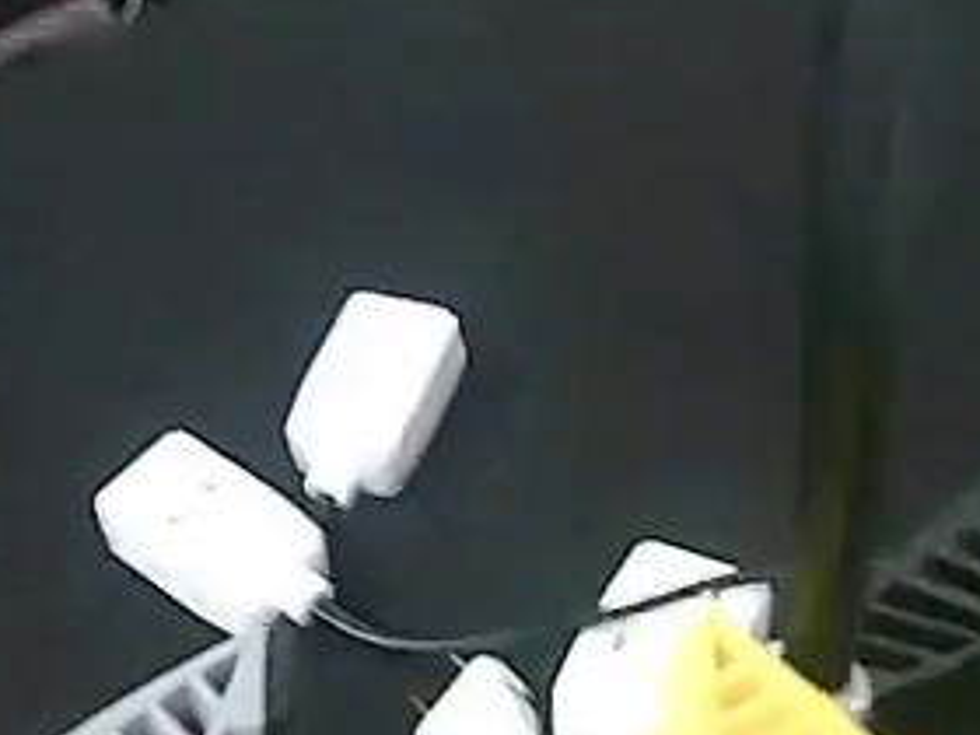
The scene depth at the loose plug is 320mm.
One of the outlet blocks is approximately 34mm in width.
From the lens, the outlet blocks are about 355mm away.
